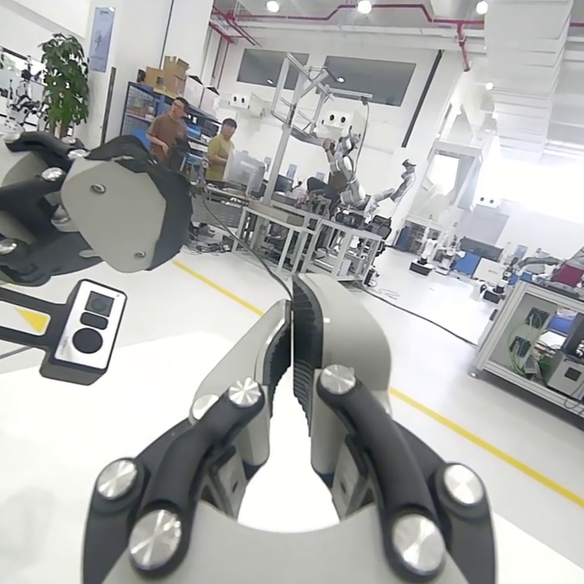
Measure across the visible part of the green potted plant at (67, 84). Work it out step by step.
Real span ≈ 52.6 cm
Edges: (45, 86), (87, 83)
Span in pixels = √((87 − 45)² + (86 − 83)²) = 42 px
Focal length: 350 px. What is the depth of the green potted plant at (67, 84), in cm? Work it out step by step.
Depth = focal length × real span ÷ span in pixels = 350 × 52.6 ÷ 42 = 438.3 cm
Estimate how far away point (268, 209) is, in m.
4.31
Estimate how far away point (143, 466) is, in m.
0.07
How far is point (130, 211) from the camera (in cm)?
15.4
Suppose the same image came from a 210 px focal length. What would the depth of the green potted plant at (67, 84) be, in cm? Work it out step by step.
Depth = focal length × real span ÷ span in pixels = 210 × 52.6 ÷ 42 = 263.0 cm
